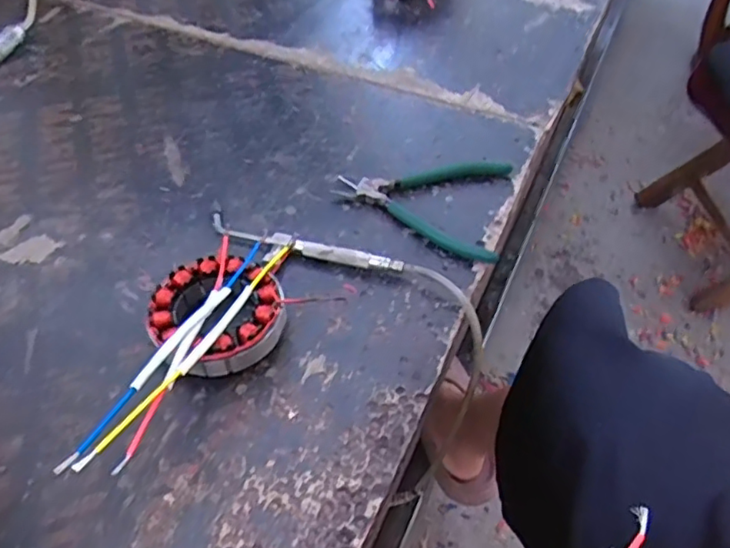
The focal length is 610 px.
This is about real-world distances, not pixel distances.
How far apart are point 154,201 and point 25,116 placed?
0.628 feet

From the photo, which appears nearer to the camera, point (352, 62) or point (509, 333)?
point (352, 62)

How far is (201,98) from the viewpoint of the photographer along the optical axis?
628 millimetres

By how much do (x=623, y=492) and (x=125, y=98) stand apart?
1.865 feet

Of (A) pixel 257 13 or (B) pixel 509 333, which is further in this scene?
(B) pixel 509 333

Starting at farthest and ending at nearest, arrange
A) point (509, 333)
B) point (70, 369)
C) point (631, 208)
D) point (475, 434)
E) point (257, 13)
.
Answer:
point (631, 208) → point (509, 333) → point (257, 13) → point (475, 434) → point (70, 369)

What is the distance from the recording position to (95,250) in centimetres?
48.8

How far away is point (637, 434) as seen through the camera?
358mm

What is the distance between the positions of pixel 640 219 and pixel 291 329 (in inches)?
43.10

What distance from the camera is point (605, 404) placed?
38.8 cm

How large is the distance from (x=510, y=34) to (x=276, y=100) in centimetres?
30.9

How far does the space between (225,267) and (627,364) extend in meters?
0.278

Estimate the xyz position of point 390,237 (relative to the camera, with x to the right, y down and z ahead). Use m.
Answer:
(0.021, -0.030, 0.498)

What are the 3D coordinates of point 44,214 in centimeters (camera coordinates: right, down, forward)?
(-26.3, -4.9, 51.3)

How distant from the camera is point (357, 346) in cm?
42.1

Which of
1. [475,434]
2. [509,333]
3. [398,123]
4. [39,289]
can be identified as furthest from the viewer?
[509,333]

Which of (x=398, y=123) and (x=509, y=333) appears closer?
(x=398, y=123)

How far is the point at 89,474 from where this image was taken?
1.176 feet

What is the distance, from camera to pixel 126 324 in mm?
433

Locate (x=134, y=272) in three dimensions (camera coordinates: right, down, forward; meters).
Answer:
(-0.175, -0.001, 0.471)

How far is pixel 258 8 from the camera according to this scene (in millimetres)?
775

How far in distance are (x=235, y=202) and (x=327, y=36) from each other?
308 millimetres

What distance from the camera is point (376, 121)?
1.962ft
